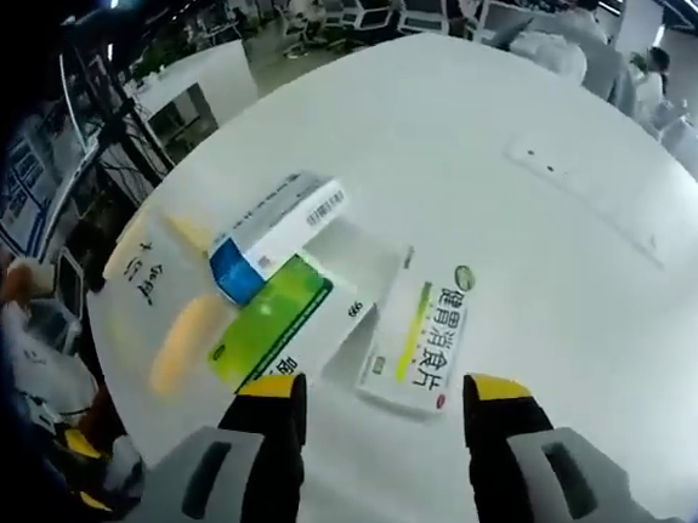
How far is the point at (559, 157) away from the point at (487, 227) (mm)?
I'd say 205 mm.

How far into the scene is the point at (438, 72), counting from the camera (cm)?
Around 40.4 cm.

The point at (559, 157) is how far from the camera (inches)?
10.0 in or so.

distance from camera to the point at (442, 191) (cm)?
The camera is 24.6 cm from the point at (442, 191).

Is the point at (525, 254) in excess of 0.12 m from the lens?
Yes.

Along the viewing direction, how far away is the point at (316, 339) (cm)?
The camera is 17.2 cm from the point at (316, 339).

